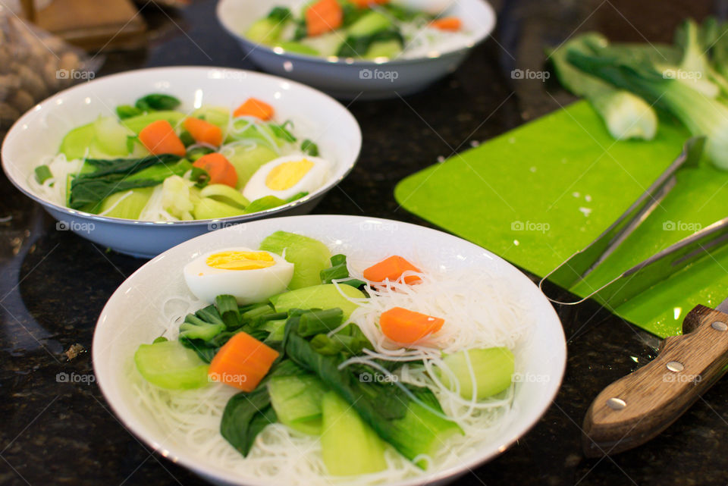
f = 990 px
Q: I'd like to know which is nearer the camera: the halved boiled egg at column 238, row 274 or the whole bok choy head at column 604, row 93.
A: The nearer one is the halved boiled egg.
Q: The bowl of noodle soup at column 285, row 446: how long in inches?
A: Looks like 8.6 in.
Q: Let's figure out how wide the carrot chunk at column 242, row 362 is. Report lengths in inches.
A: roughly 1.0 in
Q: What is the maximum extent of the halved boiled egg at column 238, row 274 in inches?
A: 2.2 in, roughly.
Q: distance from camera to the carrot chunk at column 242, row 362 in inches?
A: Approximately 17.6 in.
